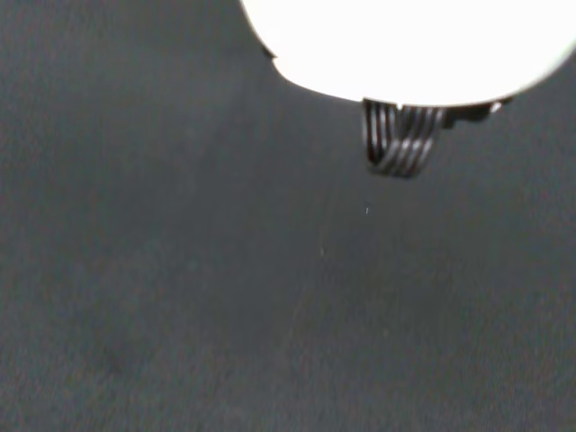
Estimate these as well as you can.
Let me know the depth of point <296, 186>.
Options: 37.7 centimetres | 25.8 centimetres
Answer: 25.8 centimetres
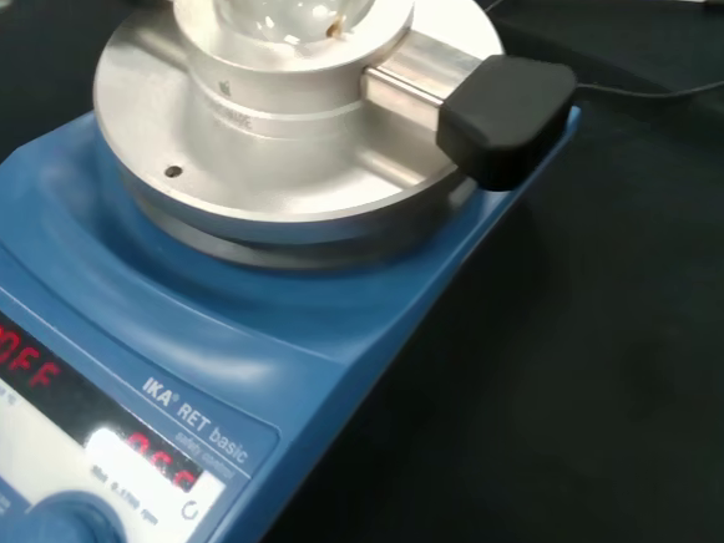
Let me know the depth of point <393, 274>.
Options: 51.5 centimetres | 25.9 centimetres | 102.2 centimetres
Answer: 25.9 centimetres
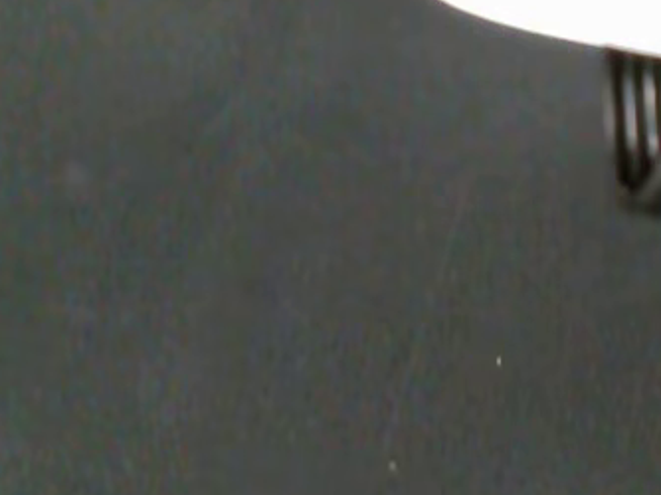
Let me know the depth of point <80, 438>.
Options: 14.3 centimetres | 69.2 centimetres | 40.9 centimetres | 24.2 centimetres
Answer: 24.2 centimetres
